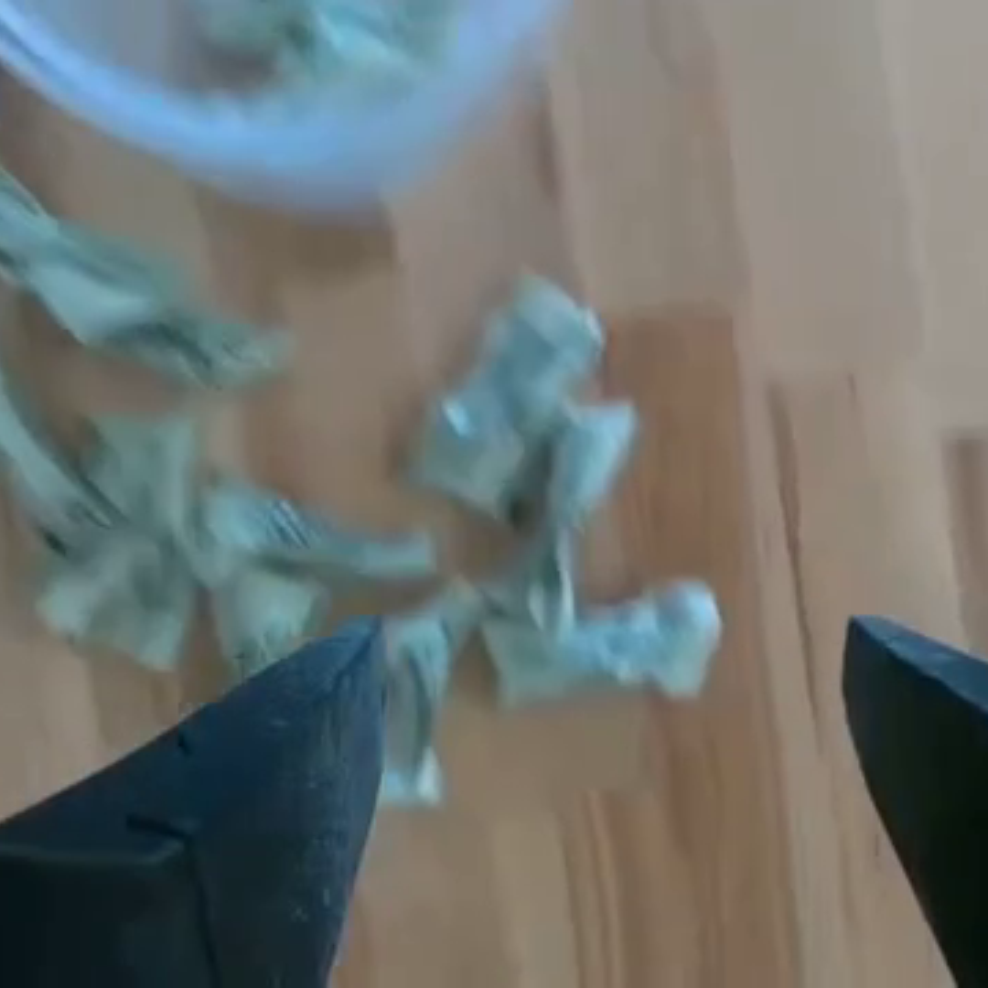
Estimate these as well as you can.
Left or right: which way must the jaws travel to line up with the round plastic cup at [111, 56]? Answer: Looks like left.
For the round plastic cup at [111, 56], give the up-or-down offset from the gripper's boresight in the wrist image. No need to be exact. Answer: 8 cm up in the wrist view.
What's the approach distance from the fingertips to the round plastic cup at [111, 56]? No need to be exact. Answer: Approximately 13 cm.
